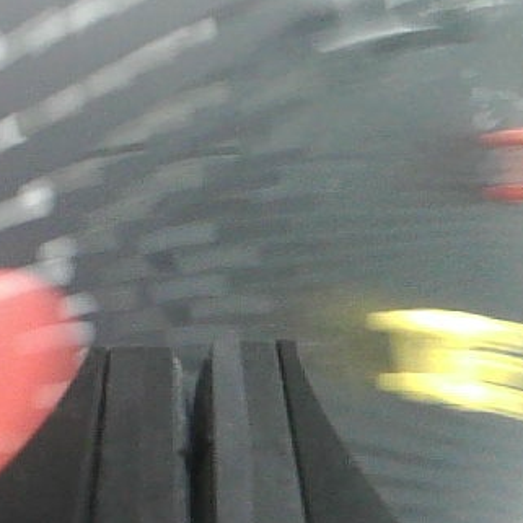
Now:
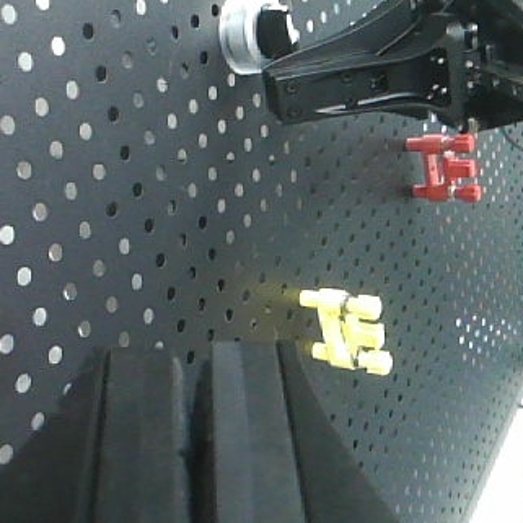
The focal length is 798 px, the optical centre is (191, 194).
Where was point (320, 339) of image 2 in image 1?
[387, 369]
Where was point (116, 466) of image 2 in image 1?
on the gripper
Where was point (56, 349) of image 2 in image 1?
hidden
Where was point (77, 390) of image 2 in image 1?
on the gripper
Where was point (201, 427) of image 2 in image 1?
on the gripper
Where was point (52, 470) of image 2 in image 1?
on the gripper
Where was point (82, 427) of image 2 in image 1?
on the gripper
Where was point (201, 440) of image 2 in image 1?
on the gripper
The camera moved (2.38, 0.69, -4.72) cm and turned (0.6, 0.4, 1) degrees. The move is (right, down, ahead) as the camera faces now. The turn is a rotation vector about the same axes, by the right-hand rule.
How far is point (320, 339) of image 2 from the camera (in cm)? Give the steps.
Same point in image 1: (387, 369)
Lens distortion: small
With the camera's turn undone = (387, 369) rotated by (-0.6, -0.4, -1) degrees = (385, 374)
Disparity in x = 385 - 320 = 65 px
Pixels from centre = 385 - 191 = 194 px
Depth = (focal length · move right - pixels from centre · move ahead) / disparity = (798 · 2.38 - 194 · (-4.72)) / 65 = (1899.24 - (-915.68)) / 65 = 2814.92 / 65 = 43.3 cm
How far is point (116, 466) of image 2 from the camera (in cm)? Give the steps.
Same point in image 1: it moves with the camera, so can't triangulate
Depth by eye ≈ 8.2 cm
